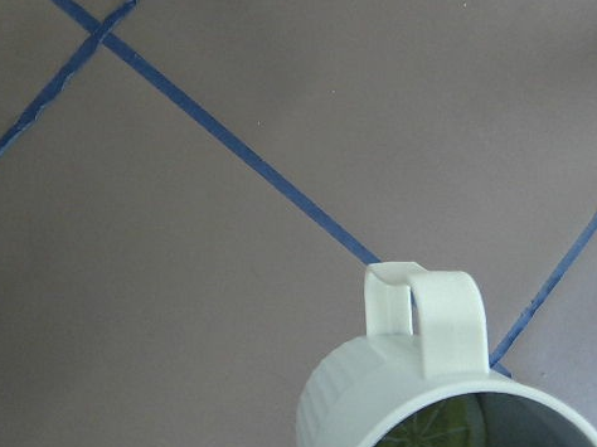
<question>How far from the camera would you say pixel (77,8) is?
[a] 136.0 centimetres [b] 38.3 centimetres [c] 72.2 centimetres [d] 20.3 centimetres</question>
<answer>[b]</answer>
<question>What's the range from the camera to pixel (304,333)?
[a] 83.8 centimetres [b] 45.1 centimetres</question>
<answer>[b]</answer>
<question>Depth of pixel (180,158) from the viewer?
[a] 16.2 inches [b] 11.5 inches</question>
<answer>[a]</answer>
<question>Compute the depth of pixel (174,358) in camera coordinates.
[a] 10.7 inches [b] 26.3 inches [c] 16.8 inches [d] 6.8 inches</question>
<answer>[c]</answer>
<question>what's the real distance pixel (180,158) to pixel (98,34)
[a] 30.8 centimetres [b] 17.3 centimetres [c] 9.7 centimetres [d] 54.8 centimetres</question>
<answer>[c]</answer>
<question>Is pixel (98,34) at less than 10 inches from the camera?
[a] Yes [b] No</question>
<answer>[b]</answer>
